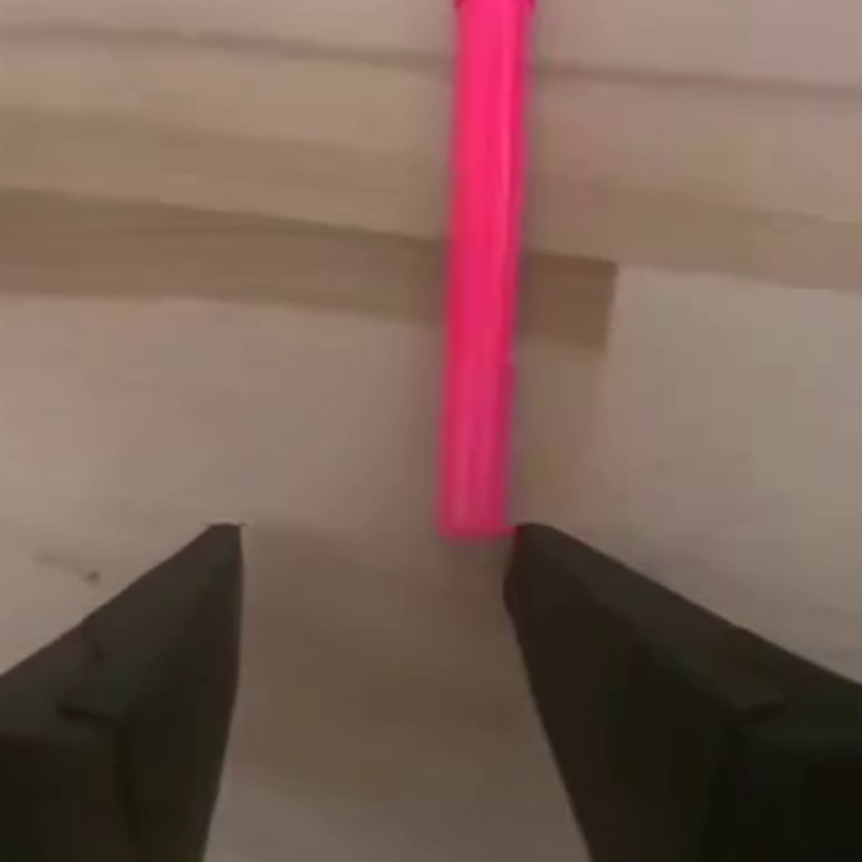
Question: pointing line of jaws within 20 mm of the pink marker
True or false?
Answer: false

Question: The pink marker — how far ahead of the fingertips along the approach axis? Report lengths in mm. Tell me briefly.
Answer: Around 12 mm to go.

